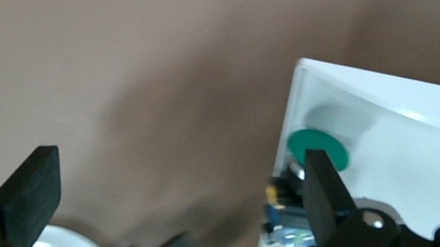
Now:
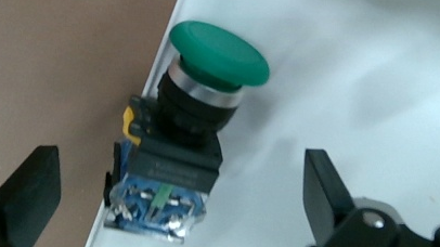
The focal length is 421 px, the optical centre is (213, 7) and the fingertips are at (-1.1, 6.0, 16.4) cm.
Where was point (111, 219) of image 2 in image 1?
out of view
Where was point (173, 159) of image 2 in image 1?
[303, 215]
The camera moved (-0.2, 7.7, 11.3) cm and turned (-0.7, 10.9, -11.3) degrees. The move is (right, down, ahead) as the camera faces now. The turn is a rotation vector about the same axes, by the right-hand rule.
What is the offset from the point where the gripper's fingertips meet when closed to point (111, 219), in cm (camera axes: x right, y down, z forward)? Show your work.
Match in image 1: out of view, so can't triangulate
Estimated depth ~ 17.4 cm
Right of the camera ~ -4.3 cm
Down from the camera ~ 8.9 cm
From the fingertips = (right, down, depth) - fingertips = (-4.3, 8.9, 17.4) - (-1.1, 6.0, 16.4) = (-3.2, 2.9, 1.0) cm
Between the fingers? no
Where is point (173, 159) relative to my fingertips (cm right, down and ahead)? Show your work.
Match in image 1: (303, 215)
Lens distortion: small
With the camera's turn undone = (303, 215) rotated by (0.7, -10.9, 11.3) degrees = (181, 212)
Parallax in y = 212 - 159 = 53 px
Pixels from centre = 212 - 7 = 205 px
Depth = (focal length * move down - pixels from centre * move ahead) / parallax = (421 * 7.7 - 205 * 11.3) / 53 = (3241.7 - 2316.5) / 53 = 925.2 / 53 = 17.5 cm
Right of the camera = (x - centre x) * depth / focal length = (173 - 213) * 17.5 / 421 = -1.7 cm
Down from the camera = (y - centre y) * depth / focal length = (159 - 7) * 17.5 / 421 = 6.3 cm
From the fingertips = (right, down, depth) - fingertips = (-1.7, 6.3, 17.5) - (-1.1, 6.0, 16.4) = (-0.6, 0.3, 1.1) cm
Between the fingers? maybe
